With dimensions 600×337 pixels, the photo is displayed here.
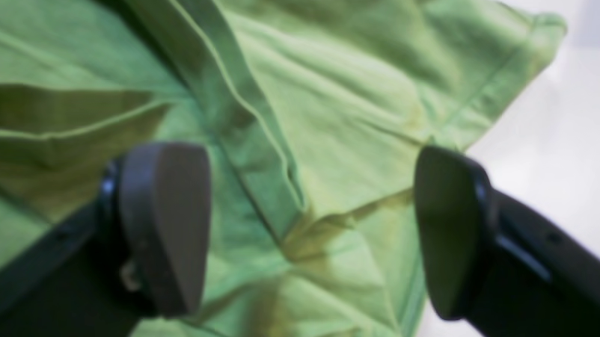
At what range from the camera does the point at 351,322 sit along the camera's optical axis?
0.170 m

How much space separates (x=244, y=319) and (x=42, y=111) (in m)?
0.108

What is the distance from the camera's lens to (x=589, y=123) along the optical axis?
231mm

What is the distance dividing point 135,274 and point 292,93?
4.96 inches

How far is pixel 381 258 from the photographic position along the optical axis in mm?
187

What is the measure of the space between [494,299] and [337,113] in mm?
128

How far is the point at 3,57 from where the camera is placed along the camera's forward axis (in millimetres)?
165

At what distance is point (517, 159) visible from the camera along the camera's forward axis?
215 millimetres

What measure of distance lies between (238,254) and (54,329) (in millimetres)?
107

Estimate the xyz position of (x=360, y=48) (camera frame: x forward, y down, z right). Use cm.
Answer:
(20.0, -5.6, 2.9)

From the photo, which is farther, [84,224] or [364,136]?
[364,136]

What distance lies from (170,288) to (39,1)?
150 millimetres

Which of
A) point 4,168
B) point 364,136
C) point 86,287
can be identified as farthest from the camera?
point 364,136

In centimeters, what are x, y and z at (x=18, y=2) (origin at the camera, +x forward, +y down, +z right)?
(17.0, -6.5, -11.1)

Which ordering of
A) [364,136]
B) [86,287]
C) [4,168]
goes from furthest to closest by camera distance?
[364,136] > [4,168] > [86,287]

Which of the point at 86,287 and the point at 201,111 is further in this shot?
the point at 201,111

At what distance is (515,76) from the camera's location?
0.632 ft

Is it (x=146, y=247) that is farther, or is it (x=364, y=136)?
(x=364, y=136)

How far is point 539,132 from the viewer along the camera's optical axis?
0.221 m

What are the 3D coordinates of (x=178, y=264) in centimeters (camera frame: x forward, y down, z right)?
(8.2, 1.9, -2.4)

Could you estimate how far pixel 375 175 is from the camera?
0.191 m

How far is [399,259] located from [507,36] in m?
0.115

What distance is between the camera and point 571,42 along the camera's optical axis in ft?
0.779
